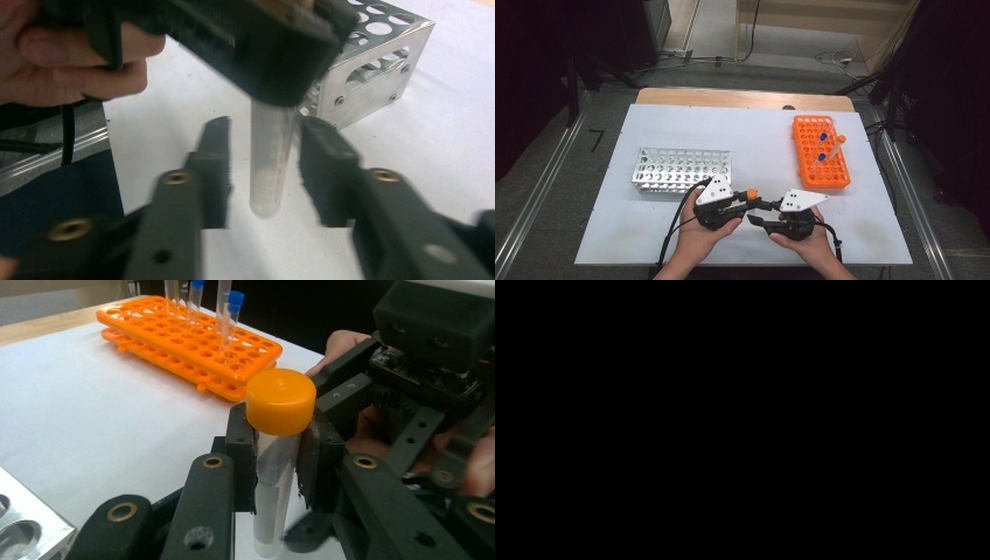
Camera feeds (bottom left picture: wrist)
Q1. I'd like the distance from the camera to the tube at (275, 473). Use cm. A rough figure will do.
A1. It's about 9 centimeters away.

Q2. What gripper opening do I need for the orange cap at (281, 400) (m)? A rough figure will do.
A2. It's about 0.02 meters across.

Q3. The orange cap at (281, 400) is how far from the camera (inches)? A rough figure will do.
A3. Looks like 3 inches.

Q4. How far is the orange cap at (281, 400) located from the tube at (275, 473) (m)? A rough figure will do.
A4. 0.03 meters

